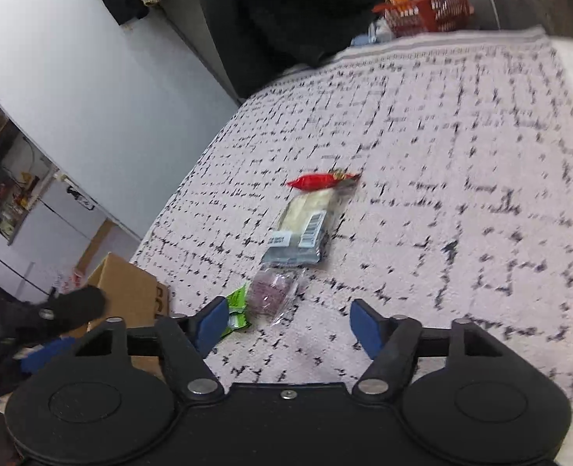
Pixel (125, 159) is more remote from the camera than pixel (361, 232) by 974 mm.
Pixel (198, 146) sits 1453 mm from the camera.
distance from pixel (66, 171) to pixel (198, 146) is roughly 709 mm
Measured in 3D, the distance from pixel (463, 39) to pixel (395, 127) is 216 mm.
